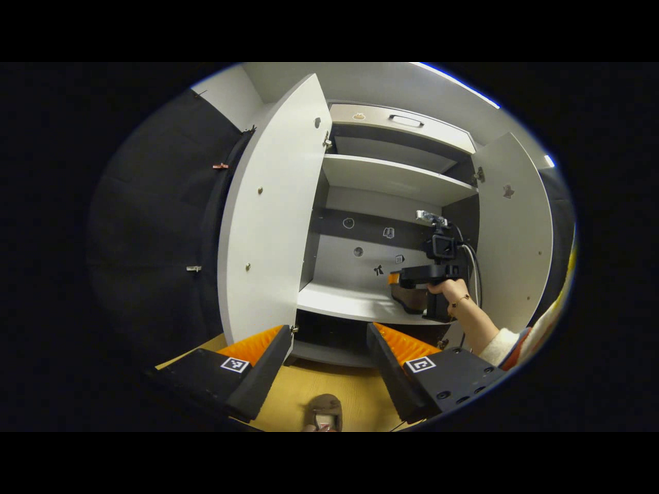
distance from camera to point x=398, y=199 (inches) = 23
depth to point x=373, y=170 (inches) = 17
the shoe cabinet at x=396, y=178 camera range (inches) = 17
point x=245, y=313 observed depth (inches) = 7
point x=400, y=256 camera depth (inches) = 24
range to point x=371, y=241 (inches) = 24
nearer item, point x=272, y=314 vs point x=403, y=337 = point x=403, y=337
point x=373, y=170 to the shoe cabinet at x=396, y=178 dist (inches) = 3
